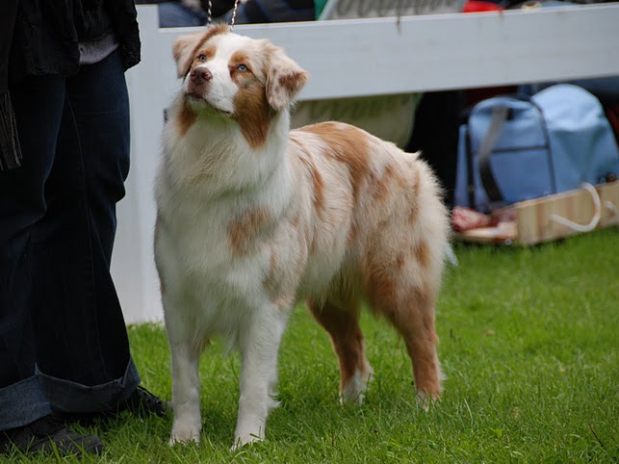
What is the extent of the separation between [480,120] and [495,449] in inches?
312

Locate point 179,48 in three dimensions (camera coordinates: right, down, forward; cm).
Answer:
(-43, -60, 626)

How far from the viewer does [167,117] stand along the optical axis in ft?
20.0

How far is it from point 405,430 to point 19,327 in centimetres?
129

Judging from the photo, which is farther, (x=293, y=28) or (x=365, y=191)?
(x=293, y=28)

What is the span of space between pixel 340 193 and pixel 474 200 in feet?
21.5

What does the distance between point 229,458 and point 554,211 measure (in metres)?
7.33

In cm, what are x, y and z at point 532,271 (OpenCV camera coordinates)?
(134, 24, 1145)

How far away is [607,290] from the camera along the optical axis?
34.4 feet

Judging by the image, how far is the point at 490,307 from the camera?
1008 centimetres

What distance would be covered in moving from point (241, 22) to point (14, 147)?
632 centimetres

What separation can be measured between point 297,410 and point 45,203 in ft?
5.15

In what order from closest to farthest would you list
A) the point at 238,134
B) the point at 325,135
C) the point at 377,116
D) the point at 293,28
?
the point at 238,134
the point at 325,135
the point at 293,28
the point at 377,116

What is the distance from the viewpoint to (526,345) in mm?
8685

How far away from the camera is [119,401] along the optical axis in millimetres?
6458

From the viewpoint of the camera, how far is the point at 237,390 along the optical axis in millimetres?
7264

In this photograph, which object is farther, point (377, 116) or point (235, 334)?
point (377, 116)

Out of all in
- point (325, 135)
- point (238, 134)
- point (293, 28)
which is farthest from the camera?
point (293, 28)

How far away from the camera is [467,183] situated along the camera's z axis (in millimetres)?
13193

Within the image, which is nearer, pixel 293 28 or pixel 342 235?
pixel 342 235

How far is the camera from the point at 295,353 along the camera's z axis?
8422 mm

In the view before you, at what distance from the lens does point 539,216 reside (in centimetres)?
1255

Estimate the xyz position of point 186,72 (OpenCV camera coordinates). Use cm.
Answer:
(-40, -51, 613)
